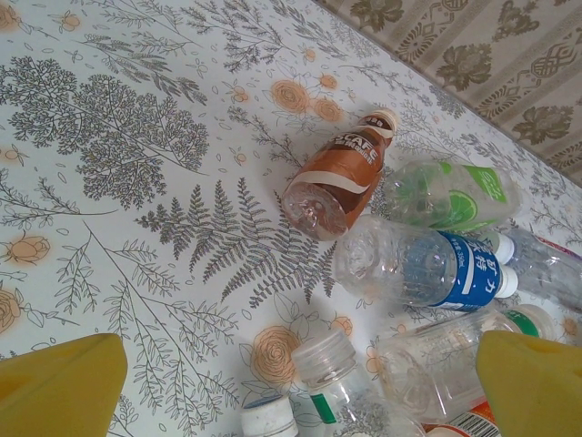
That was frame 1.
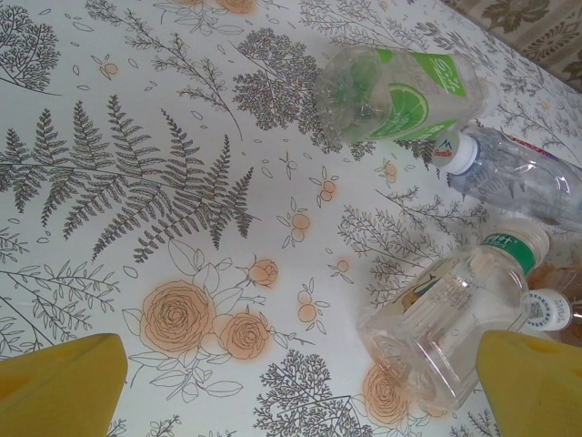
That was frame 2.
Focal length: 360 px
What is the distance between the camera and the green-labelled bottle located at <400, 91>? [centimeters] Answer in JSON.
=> {"result_cm": 23.3}
